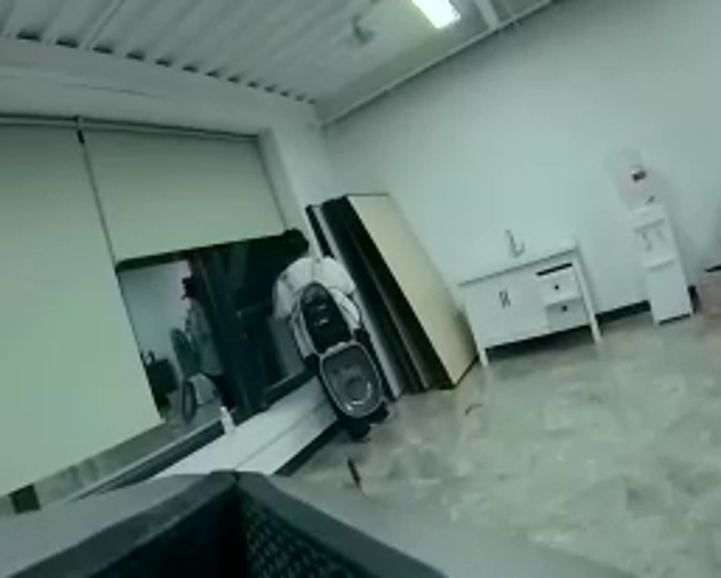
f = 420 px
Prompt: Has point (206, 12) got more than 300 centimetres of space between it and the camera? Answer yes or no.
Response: No.

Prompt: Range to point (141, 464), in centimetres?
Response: I'd estimate 214.9 centimetres.

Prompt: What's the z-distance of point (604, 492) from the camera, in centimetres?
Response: Estimated at 161.9 centimetres.

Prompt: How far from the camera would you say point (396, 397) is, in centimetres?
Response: 370.3 centimetres, roughly.

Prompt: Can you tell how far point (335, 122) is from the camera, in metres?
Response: The camera is 4.467 metres from point (335, 122).

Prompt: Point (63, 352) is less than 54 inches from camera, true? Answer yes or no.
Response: No.

